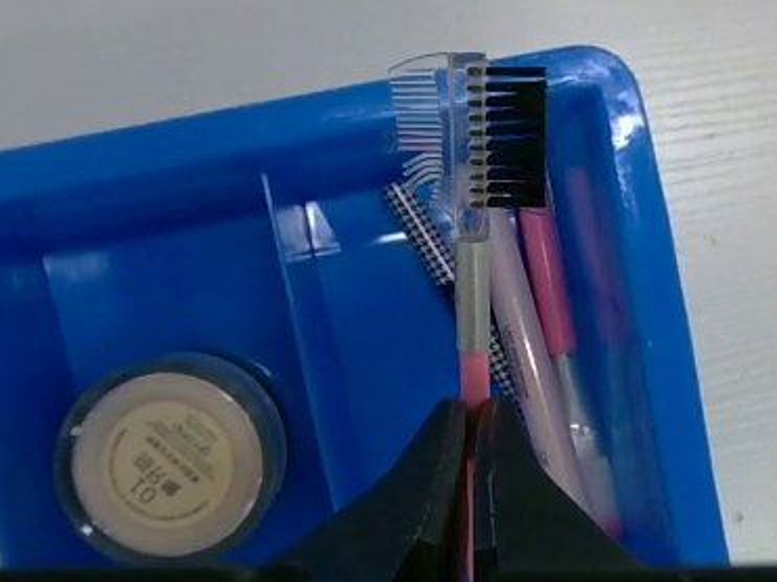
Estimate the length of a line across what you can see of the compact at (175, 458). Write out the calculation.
True size ≈ 6.3 cm
Opposite edges: (57, 458), (285, 458)
Size in pixels = 285 − 57 = 228 px
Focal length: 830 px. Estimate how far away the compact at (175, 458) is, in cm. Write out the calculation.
Depth = focal length × true size / size in pixels = 830 × 6.3 / 228 = 22.9 cm
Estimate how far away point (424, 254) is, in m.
0.267
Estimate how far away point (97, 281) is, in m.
0.256
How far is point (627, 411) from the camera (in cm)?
22.4
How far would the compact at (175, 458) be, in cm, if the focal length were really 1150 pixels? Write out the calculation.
Depth = focal length × true size / size in pixels = 1150 × 6.3 / 228 = 31.8 cm
